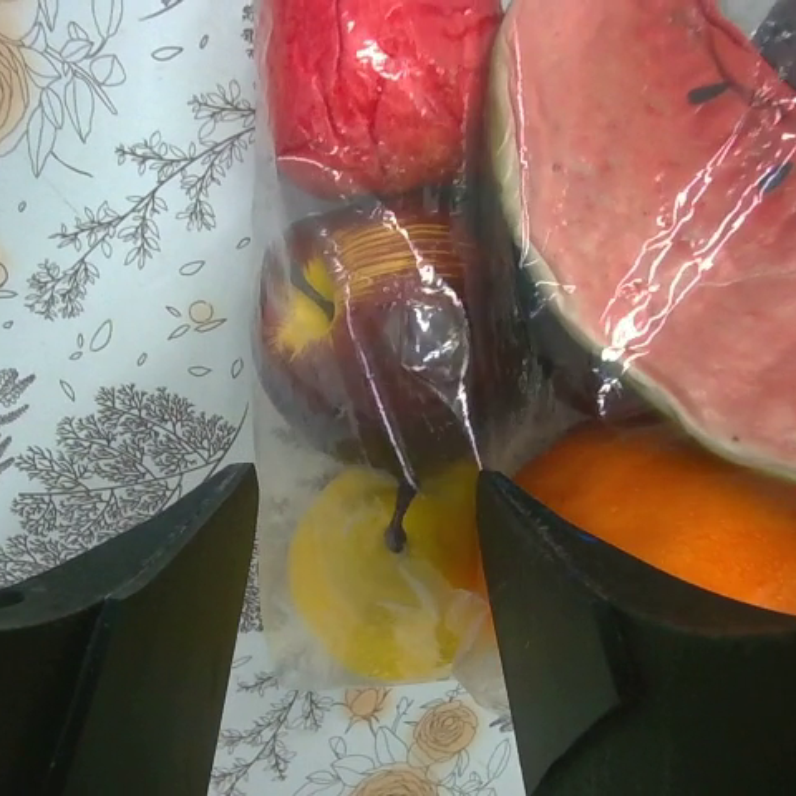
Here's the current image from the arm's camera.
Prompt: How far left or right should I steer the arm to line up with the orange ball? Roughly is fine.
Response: Right 69 mm

